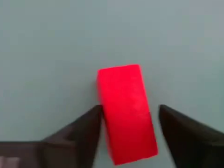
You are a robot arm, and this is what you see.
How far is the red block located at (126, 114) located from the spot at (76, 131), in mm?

Approximately 35 mm.

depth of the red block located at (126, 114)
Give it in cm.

Approximately 9.2 cm.

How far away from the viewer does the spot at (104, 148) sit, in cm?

Approximately 11.6 cm.

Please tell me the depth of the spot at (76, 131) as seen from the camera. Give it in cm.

Approximately 6.6 cm.

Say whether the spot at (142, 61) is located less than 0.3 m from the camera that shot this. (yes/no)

Yes.

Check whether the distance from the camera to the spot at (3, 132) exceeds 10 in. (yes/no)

No.

